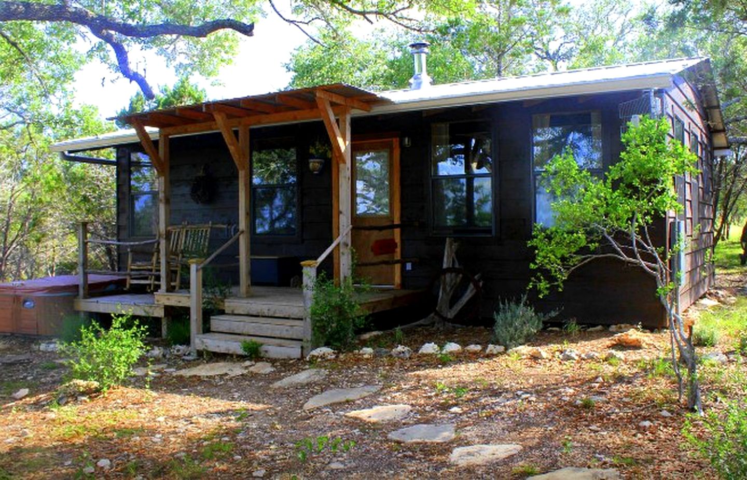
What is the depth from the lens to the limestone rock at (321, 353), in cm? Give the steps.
Edge pixels: (306, 356), (336, 355)
Real size across the line of sight ≈ 28.0 cm
Size in pixels = √((336 − 306)² + (356 − 355)²) = 30 px
Focal length ≈ 680 px
Distance from the camera = focal length × real size / size in pixels = 680 × 28.0 / 30 = 634.7 cm
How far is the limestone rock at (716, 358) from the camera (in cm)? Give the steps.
Edge pixels: (700, 358), (728, 358)
Real size across the line of sight ≈ 21.7 cm
Size in pixels = 728 − 700 = 28 px
Distance from the camera = focal length × real size / size in pixels = 680 × 21.7 / 28 = 527.0 cm
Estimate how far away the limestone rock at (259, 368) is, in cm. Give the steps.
Edge pixels: (248, 368), (275, 368)
Real size across the line of sight ≈ 25.6 cm
Size in pixels = 275 − 248 = 27 px
Distance from the camera = focal length × real size / size in pixels = 680 × 25.6 / 27 = 644.7 cm
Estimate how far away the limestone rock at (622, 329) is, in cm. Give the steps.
Edge pixels: (608, 330), (636, 326)
Real size across the line of sight ≈ 29.7 cm
Size in pixels = √((636 − 608)² + (330 − 326)²) = 28 px
Distance from the camera = focal length × real size / size in pixels = 680 × 29.7 / 28 = 721.3 cm
